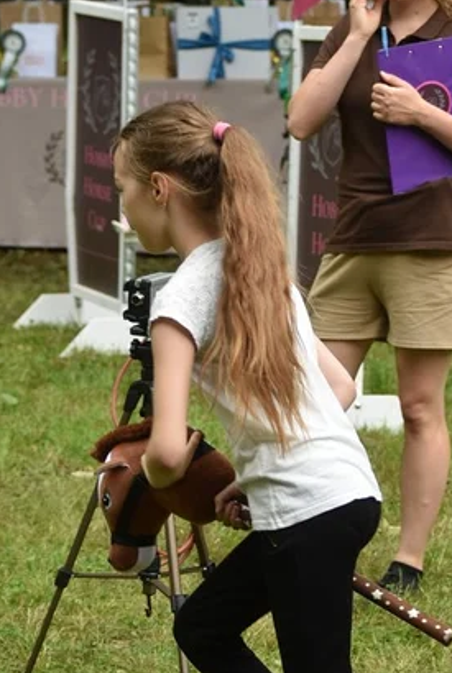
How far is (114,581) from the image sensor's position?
209 inches

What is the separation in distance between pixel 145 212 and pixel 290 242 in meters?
3.86

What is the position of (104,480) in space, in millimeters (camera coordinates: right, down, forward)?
(-230, 272, 3461)

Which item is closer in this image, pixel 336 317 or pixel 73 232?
pixel 336 317

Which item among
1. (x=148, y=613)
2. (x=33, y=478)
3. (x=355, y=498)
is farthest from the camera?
(x=33, y=478)

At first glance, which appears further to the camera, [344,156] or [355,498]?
[344,156]

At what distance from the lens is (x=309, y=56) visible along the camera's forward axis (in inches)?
276

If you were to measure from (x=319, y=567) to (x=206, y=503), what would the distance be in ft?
0.90

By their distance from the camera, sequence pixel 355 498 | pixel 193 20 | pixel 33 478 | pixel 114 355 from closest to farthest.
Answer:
pixel 355 498, pixel 33 478, pixel 114 355, pixel 193 20

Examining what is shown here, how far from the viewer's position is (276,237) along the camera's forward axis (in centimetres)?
317

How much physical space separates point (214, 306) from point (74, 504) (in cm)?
296

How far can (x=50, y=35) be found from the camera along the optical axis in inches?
408

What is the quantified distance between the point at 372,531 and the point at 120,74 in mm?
5101

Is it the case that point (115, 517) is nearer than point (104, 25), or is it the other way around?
point (115, 517)

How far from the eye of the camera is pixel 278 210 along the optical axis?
3.22m

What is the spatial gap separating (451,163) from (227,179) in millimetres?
1833

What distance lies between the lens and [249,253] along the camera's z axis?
3.12m

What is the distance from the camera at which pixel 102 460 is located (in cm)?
363

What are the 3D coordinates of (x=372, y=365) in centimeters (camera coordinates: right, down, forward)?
(64, 12, 792)

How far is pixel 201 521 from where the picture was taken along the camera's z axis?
335 centimetres

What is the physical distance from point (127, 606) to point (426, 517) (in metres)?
0.87

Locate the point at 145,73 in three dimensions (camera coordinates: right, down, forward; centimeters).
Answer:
(-46, -149, 1022)

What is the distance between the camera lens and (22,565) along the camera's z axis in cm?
542
